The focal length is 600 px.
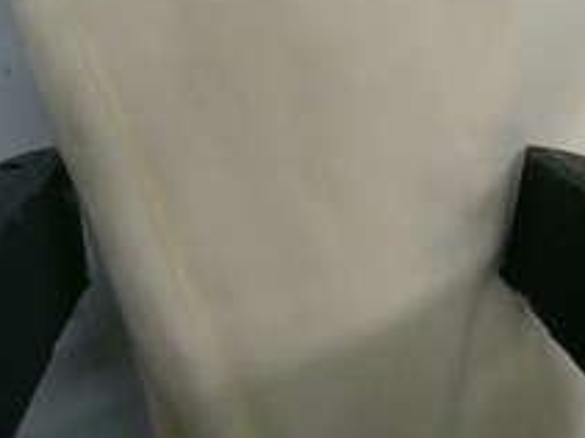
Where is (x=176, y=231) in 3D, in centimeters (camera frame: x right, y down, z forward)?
(-1.7, 0.2, 8.6)

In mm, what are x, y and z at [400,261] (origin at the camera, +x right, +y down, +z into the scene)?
(17, 7, 95)

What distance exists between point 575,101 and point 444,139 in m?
0.031

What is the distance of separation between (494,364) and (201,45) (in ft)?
0.234

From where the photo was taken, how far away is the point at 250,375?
83 mm

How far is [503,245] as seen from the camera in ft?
0.346

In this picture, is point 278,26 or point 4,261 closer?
point 4,261

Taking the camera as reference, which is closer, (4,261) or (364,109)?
(4,261)

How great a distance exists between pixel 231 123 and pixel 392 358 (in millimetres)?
43

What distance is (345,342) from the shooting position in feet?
0.291

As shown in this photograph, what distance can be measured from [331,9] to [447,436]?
71 millimetres

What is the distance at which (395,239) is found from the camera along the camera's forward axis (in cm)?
9.6

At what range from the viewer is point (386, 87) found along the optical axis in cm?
9.9

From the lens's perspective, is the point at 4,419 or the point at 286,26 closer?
the point at 4,419

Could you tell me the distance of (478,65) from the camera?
0.105 metres

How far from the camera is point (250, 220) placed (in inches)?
3.54

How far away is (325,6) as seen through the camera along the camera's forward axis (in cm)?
9.9

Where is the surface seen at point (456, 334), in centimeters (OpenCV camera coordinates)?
(2.6, 1.9, 9.8)

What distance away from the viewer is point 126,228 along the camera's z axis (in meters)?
0.083

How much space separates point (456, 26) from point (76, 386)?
0.093 meters
